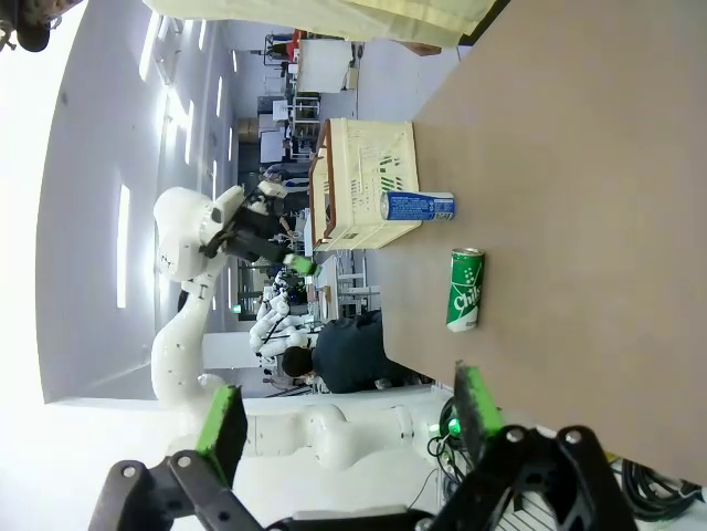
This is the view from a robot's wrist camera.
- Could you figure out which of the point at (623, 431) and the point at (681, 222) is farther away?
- the point at (623, 431)
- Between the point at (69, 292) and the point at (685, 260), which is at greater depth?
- the point at (69, 292)
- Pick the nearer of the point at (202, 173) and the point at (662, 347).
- the point at (662, 347)
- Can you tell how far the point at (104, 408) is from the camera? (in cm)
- 165.2 cm
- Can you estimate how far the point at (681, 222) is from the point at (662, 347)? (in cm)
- 11.6 cm
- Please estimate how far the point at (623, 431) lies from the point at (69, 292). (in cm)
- 279.1 cm
